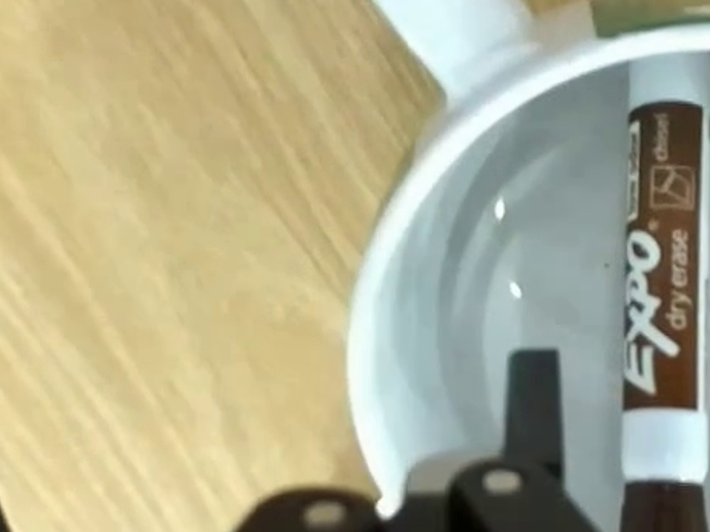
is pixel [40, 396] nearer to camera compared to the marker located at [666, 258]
no

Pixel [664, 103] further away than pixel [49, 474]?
no

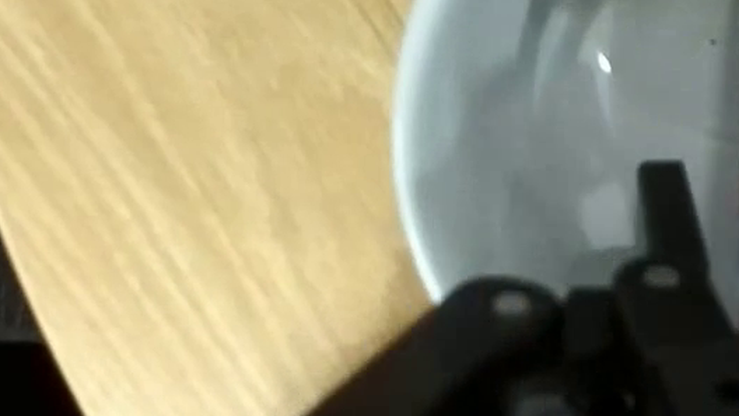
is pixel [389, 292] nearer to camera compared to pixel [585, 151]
no

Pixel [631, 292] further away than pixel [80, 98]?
no

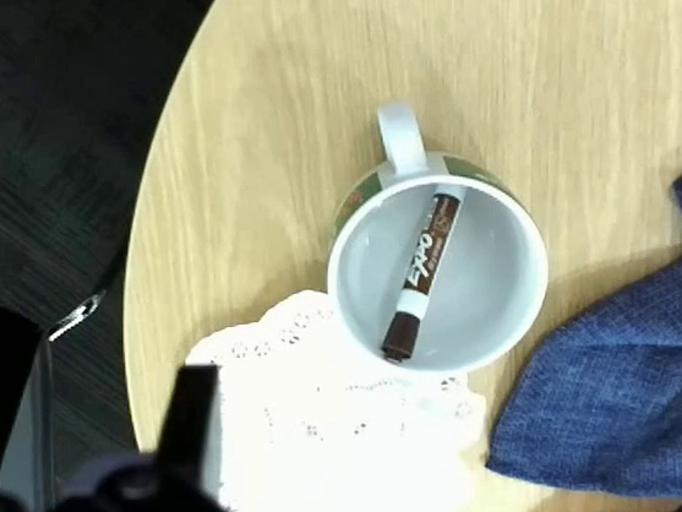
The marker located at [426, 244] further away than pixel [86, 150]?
no

